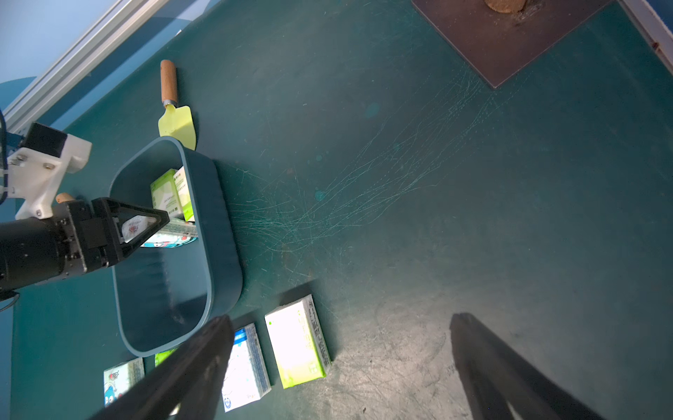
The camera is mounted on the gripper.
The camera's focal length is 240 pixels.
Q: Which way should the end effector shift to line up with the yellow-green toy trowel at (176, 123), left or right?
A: left
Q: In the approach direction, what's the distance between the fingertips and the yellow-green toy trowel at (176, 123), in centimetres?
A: 34.4
